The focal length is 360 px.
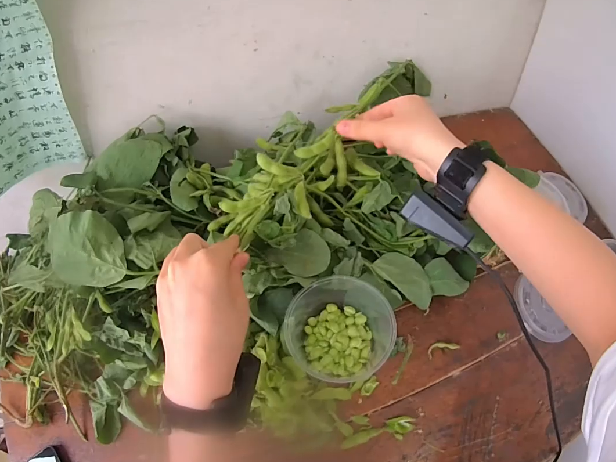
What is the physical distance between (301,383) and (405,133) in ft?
0.911

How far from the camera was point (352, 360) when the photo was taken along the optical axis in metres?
0.391

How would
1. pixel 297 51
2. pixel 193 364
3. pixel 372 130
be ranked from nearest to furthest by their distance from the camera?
pixel 193 364, pixel 372 130, pixel 297 51

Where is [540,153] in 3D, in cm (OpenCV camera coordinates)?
(46.2, -16.3, 59.4)

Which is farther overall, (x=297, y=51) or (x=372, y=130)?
(x=297, y=51)

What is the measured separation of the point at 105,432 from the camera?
343 mm

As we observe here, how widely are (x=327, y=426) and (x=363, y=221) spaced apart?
0.243 metres

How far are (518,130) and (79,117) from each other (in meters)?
0.787

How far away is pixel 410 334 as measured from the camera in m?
0.412

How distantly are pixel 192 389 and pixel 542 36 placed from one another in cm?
80.8

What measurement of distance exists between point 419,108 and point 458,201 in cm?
10.1

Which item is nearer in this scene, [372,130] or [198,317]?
[198,317]

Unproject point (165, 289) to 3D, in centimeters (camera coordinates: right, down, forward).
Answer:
(-11.1, 4.4, 25.7)

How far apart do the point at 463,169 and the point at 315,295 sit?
0.769 feet

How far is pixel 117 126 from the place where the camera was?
17.32 inches

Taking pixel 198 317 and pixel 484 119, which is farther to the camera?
pixel 484 119

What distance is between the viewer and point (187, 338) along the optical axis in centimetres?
23.9

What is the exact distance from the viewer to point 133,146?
1.303 ft

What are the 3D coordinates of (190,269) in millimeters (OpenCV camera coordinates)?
(-86, 27, 251)

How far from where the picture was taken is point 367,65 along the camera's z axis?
50.3 centimetres

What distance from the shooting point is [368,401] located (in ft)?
1.225

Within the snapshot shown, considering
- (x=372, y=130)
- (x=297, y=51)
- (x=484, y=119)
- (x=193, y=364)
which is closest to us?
(x=193, y=364)

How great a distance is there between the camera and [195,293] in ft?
0.802
